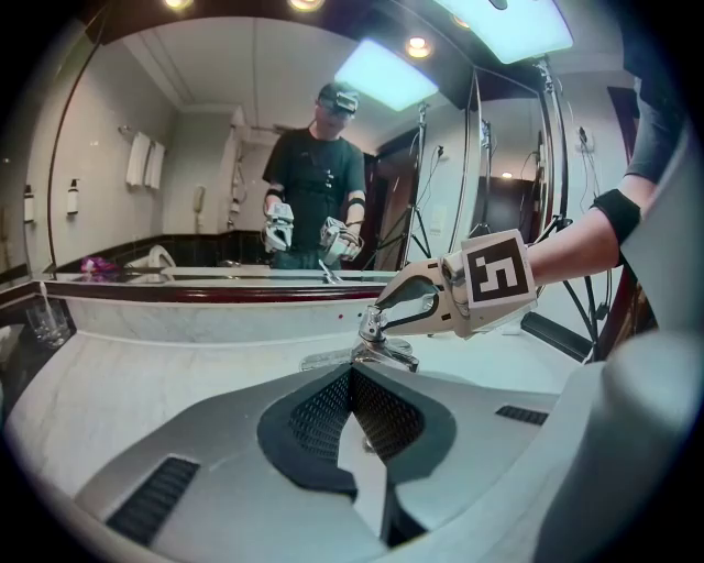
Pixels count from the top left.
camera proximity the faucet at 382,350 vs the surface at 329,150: The faucet at 382,350
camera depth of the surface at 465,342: 16.9 inches
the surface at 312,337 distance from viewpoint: 14.8 inches
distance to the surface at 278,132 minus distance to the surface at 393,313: 38.0 inches
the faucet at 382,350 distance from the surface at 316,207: 30.2 inches
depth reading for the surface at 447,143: 31.0 inches
